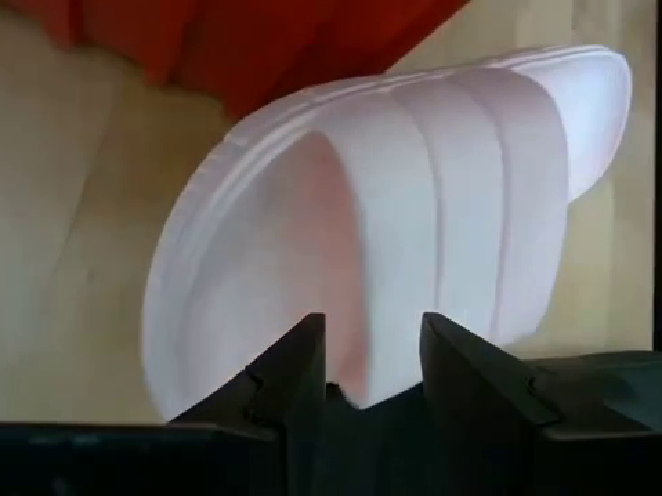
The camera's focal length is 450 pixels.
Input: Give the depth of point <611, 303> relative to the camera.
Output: around 275 millimetres
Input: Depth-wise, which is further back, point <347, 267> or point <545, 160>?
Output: point <545, 160>
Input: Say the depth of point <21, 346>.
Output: around 134 millimetres
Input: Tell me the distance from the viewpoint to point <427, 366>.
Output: around 80 millimetres
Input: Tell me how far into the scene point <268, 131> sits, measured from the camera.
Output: around 105 millimetres
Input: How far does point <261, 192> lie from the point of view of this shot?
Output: around 107 millimetres
